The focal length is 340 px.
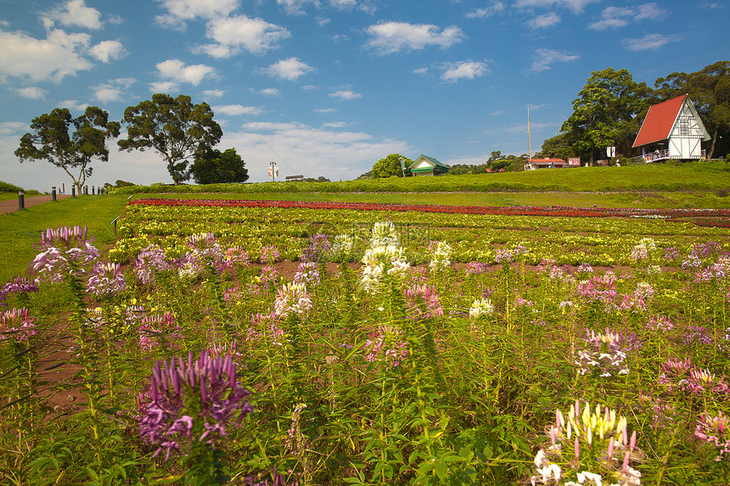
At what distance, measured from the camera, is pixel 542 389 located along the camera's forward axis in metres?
2.30

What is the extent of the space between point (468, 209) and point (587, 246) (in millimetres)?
8972

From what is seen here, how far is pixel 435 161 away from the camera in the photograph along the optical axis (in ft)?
211

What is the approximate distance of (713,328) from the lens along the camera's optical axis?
3486 mm

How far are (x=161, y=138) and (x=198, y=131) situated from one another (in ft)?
14.4

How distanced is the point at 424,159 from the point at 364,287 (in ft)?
211

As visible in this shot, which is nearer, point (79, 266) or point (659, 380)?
point (79, 266)

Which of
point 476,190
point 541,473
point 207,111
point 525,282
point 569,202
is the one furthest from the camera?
point 207,111

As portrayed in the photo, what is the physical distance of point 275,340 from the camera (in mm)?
2229

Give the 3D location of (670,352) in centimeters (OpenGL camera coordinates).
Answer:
(224, -80, -247)

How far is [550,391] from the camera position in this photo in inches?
81.1

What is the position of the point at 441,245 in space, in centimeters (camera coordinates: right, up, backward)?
(118, -4, -515)

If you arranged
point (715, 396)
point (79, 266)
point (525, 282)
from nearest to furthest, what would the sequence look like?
point (79, 266) → point (715, 396) → point (525, 282)

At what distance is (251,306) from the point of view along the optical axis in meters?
3.37

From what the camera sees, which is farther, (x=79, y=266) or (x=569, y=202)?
(x=569, y=202)

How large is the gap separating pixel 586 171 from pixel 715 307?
41807mm

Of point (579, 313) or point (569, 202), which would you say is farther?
point (569, 202)

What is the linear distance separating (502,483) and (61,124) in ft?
175

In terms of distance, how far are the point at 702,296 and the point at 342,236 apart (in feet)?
17.0

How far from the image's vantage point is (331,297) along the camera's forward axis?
3285 millimetres

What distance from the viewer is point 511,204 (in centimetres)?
2558

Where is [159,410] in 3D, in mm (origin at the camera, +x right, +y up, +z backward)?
(-497, -404, -812)

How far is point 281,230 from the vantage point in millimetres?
11609
